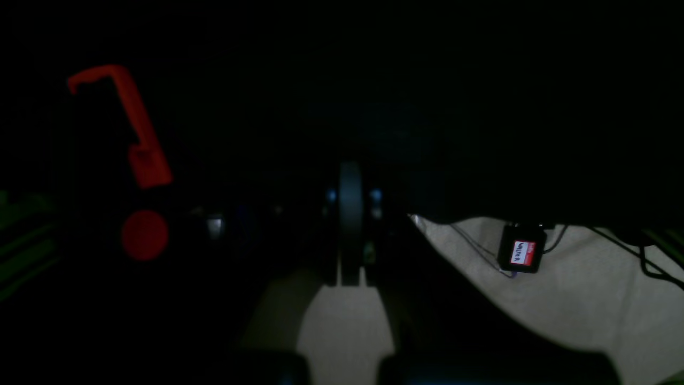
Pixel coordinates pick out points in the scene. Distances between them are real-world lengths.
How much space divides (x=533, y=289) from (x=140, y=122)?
105.6 centimetres

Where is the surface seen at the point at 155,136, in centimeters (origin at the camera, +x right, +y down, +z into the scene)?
(-9.4, -2.9, 14.1)

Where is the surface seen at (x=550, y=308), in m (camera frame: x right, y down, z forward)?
(0.632, 0.351, 0.894)

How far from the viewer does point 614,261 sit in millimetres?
808

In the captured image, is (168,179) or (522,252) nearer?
(168,179)

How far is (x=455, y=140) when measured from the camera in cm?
11.5

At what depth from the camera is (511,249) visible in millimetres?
774

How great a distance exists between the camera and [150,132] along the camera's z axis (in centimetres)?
13.7

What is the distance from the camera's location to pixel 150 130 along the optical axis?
0.138 m

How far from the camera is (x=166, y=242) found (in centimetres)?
12.9

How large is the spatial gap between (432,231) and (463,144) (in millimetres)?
824

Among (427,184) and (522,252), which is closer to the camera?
(427,184)

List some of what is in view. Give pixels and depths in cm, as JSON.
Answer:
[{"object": "red label", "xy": [523, 252], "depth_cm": 76.5}]

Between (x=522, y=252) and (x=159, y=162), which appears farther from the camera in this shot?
(x=522, y=252)

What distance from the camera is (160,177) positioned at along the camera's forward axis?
13.8 centimetres

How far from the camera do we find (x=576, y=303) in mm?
870

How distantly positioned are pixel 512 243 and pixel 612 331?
0.480 meters

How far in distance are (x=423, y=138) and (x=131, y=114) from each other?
0.433 feet
